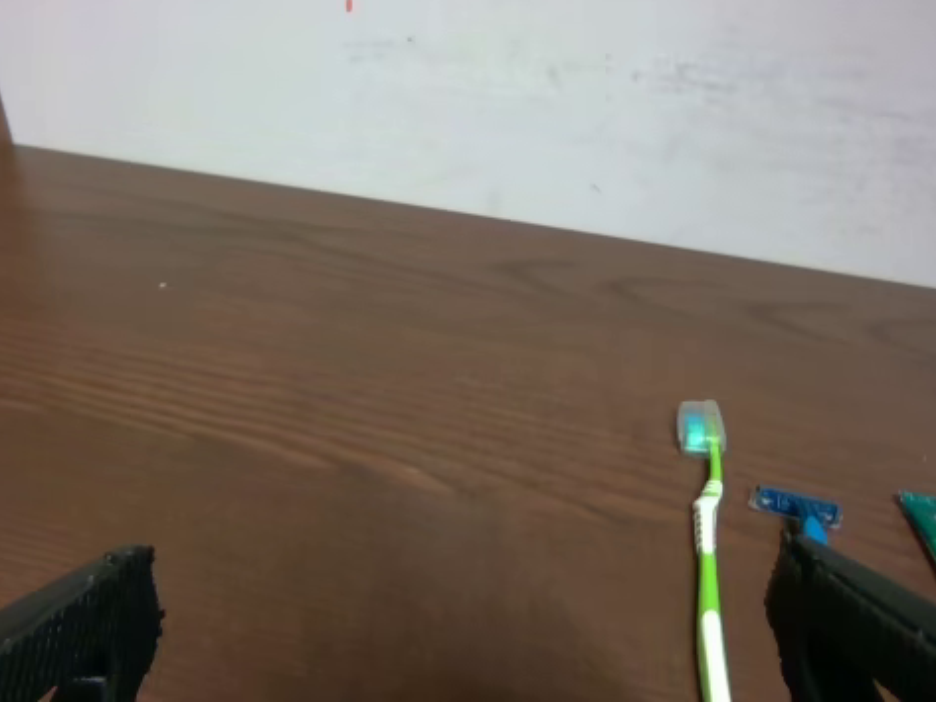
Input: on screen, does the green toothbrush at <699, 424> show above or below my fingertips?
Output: above
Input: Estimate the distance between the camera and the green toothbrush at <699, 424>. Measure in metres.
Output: ~0.360m
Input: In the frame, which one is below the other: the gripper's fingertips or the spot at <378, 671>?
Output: the spot at <378, 671>
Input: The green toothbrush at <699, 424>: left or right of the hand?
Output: right
